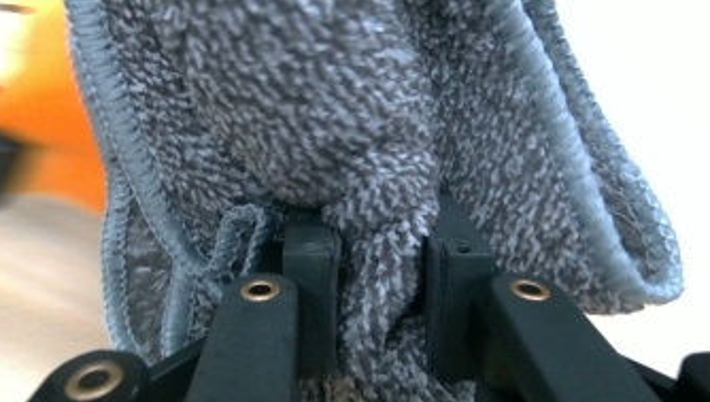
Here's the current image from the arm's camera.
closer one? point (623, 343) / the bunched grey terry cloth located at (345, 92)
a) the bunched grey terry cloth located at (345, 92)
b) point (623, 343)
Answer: a) the bunched grey terry cloth located at (345, 92)
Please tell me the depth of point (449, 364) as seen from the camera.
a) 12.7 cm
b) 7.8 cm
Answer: b) 7.8 cm
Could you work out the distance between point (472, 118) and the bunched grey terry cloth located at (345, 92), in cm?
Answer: 3.2 cm
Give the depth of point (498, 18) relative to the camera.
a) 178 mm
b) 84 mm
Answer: b) 84 mm
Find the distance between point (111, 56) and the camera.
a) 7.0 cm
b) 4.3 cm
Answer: a) 7.0 cm
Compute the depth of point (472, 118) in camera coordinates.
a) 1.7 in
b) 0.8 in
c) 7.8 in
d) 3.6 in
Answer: d) 3.6 in
